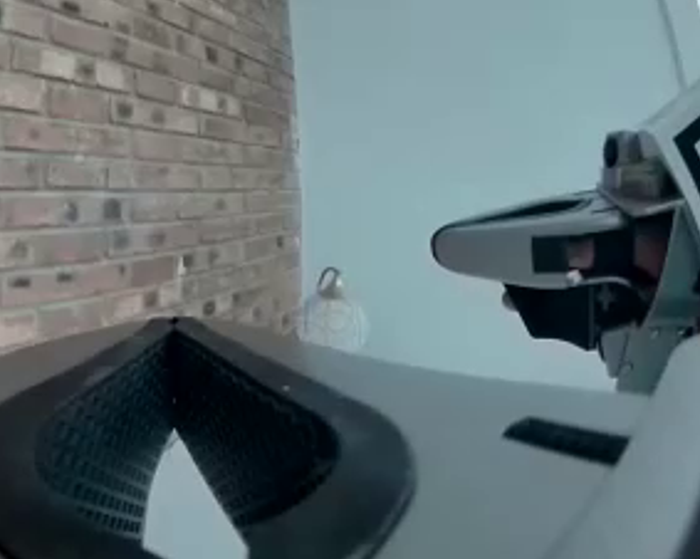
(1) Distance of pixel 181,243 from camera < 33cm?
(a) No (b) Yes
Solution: (a)
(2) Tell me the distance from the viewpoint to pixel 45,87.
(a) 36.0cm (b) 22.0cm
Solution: (a)
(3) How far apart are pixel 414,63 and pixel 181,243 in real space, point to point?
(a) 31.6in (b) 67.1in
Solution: (a)
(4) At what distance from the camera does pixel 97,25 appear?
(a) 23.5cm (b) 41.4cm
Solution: (b)
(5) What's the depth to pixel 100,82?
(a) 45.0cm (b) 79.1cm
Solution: (a)
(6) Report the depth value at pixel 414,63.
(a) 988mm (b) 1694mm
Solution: (a)
